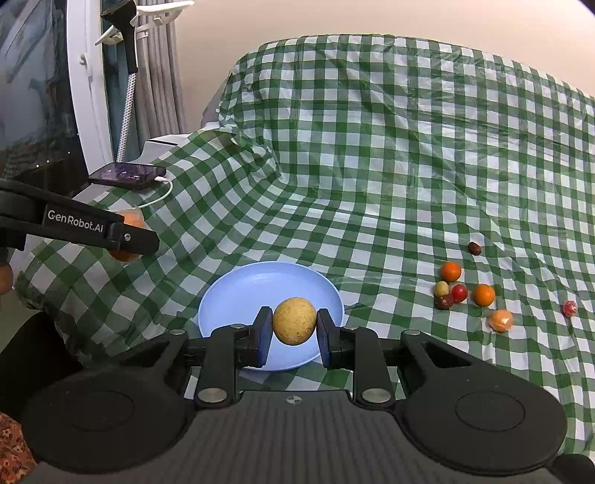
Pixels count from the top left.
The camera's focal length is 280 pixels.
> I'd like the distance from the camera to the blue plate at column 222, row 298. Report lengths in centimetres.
39.7cm.
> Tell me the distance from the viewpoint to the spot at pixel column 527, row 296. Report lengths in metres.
0.369m.
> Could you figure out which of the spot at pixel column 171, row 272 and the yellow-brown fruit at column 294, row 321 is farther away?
The spot at pixel column 171, row 272.
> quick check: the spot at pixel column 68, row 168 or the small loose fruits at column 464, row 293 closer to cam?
The small loose fruits at column 464, row 293.
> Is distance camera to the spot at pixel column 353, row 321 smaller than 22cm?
No.
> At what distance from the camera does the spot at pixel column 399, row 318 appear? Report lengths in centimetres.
37.5cm.
